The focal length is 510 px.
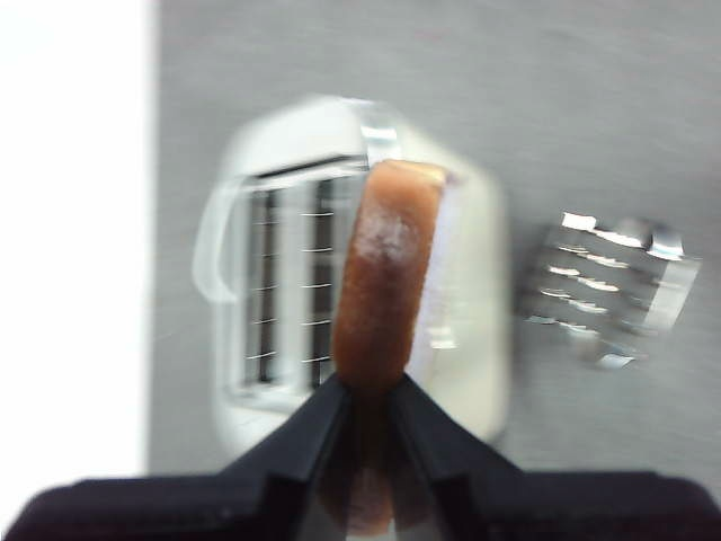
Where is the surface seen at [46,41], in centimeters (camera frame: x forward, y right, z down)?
(69.6, -43.9, -31.4)

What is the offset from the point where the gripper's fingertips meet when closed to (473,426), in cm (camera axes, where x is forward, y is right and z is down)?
(25.6, 7.6, 8.5)

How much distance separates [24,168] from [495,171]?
1.952ft

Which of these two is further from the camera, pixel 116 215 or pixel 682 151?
pixel 116 215

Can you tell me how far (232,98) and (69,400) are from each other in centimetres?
46.4

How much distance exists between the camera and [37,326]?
66.2 centimetres

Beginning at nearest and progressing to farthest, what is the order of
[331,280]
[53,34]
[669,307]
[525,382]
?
1. [331,280]
2. [669,307]
3. [525,382]
4. [53,34]

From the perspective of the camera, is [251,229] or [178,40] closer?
[251,229]

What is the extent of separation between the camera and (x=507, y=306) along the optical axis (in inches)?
16.60

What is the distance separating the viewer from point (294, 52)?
646 mm

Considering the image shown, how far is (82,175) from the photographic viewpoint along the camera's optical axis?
72.0 centimetres

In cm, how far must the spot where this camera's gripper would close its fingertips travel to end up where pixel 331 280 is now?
22.0

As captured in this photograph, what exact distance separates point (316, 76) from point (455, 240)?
1.188 ft

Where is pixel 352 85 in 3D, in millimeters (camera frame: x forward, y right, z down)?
(583, -20, -212)

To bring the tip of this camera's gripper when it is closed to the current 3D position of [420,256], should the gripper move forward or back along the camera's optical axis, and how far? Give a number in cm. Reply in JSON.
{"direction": "back", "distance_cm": 2.3}

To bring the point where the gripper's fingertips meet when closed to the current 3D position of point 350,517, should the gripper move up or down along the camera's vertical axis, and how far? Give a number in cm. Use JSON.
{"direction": "down", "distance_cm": 2.1}

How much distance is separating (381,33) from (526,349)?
1.218 ft

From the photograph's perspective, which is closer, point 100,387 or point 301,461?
point 301,461

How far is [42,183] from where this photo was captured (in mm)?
679

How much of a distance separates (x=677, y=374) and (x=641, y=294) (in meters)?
0.061

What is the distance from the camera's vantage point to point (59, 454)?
2.200ft

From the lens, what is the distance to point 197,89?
2.521ft

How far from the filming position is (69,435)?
68.2cm

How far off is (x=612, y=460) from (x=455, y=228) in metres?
0.211

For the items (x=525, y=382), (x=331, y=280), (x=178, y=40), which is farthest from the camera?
(x=178, y=40)

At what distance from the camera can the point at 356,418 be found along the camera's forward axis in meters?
0.109

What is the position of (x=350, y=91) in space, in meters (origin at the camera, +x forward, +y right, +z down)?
(0.582, -0.021, -0.204)
